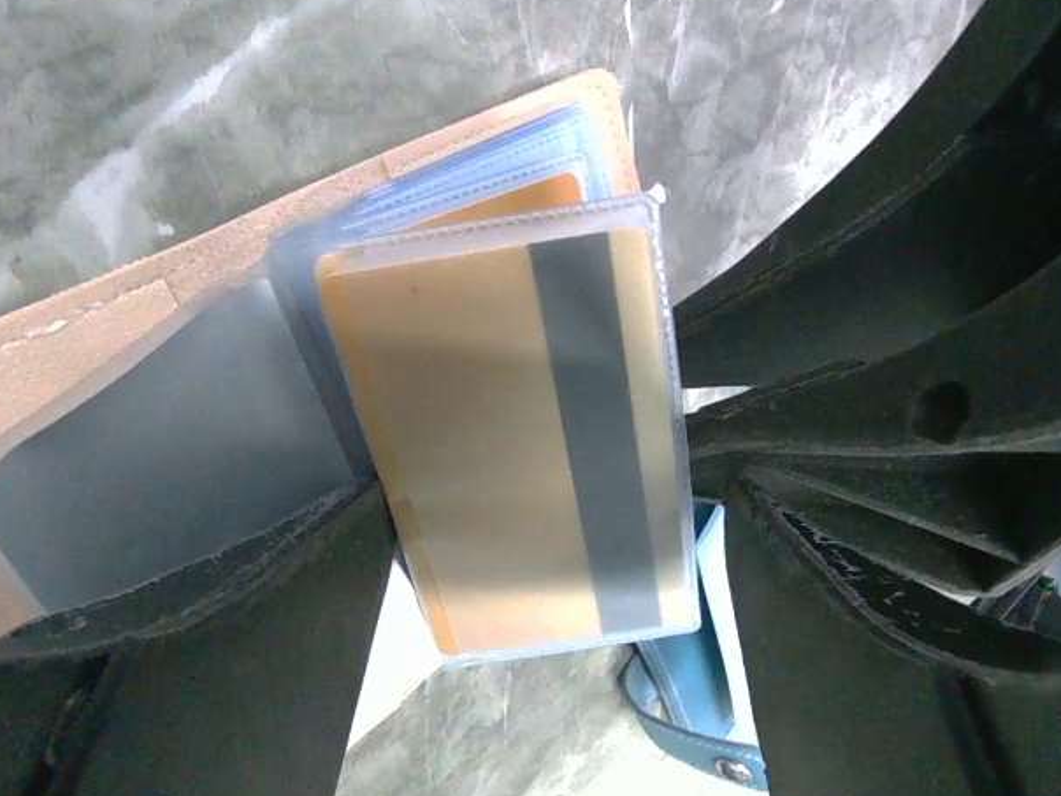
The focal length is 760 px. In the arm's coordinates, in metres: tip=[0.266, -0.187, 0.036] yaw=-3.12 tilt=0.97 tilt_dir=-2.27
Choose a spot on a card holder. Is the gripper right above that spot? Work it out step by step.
Card holder: at (498, 317)
Spot straight below the gripper: (555, 489)
Gap right in the image: about -0.024 m
Gap up in the image: about 0.037 m
Image right, in the arm's axes = (cos(yaw), sin(yaw)) = (cos(-3.12), sin(-3.12)) = (-1.000, -0.022)
Image up, in the arm's axes = (-sin(yaw), cos(yaw)) = (0.022, -1.000)
Move = gap right * image right + gap up * image up = -0.024 * (-1.000, -0.022) + 0.037 * (0.022, -1.000) = (0.025, -0.036) m
Goal = tip + move = (0.266, -0.187) + (0.025, -0.036) = (0.291, -0.223) m
Distance to move = sqrt(0.025^2 + (-0.036)^2) = 0.044 m
Lined up (within 0.02 m)? 0.044 >= 0.02, so no
